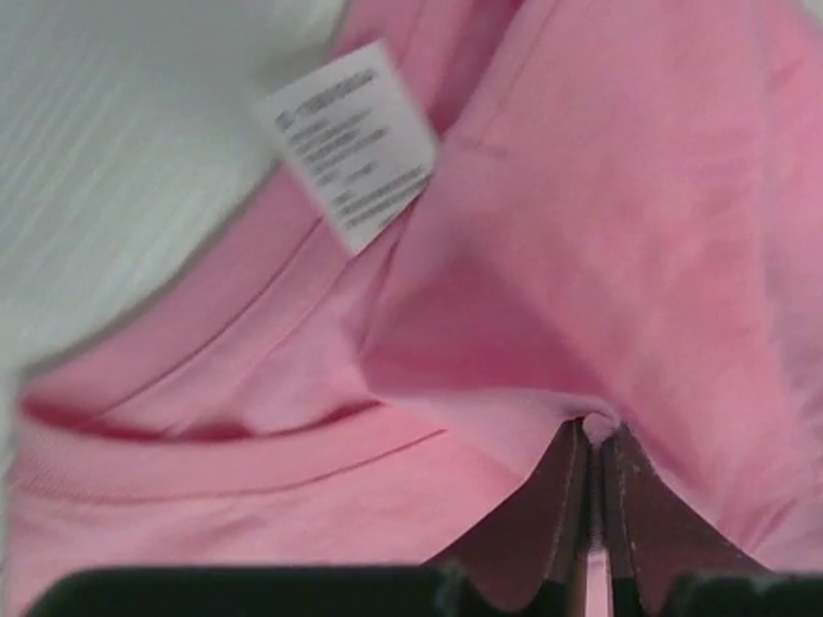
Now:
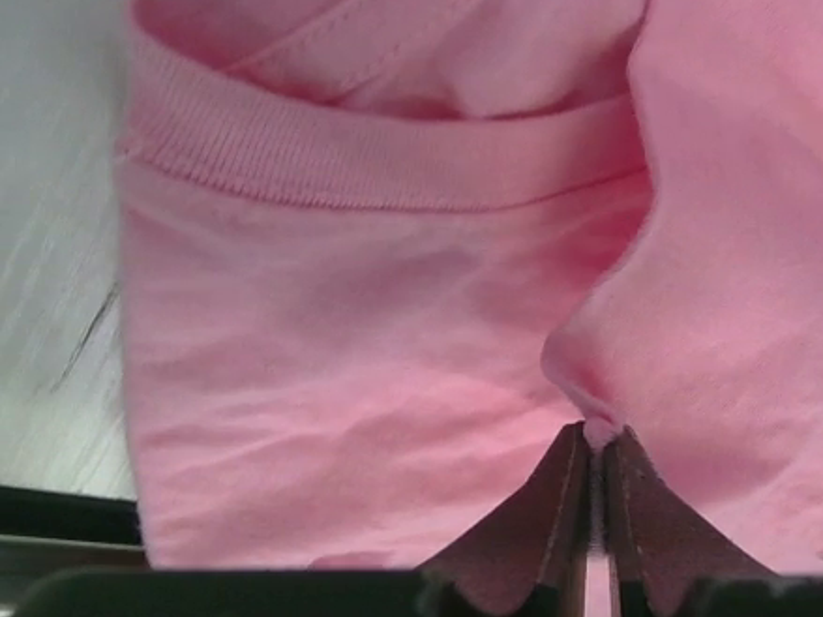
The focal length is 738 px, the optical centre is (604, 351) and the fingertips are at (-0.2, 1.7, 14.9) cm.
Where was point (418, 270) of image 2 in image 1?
[227, 533]
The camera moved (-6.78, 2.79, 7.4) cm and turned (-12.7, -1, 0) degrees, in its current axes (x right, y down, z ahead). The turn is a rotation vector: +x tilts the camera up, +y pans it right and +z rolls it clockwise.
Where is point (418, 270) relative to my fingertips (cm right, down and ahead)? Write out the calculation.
Same point in image 1: (227, 533)
Lens distortion: small
Corrected for the turn = (227, 533) rotated by (12.7, 1, 0) degrees = (254, 365)
Disparity in x = 254 - 418 = -164 px
Pixels from centre = 254 - 604 = -350 px
Depth = (focal length * move right - pixels from centre * move ahead) / disparity = (738 * (-6.78) - (-350) * 7.4) / (-164) = (-5003.64 - (-2590)) / (-164) = -2413.64 / (-164) = 14.7 cm
Right of the camera = (x - centre x) * depth / focal length = (418 - 604) * 14.7 / 738 = -3.7 cm
Down from the camera = (y - centre y) * depth / focal length = (270 - 351) * 14.7 / 738 = -1.6 cm
From the fingertips = (right, down, depth) - fingertips = (-3.7, -1.6, 14.7) - (-0.2, 1.7, 14.9) = (-3.5, -3.3, -0.2) cm
Between the fingers? no
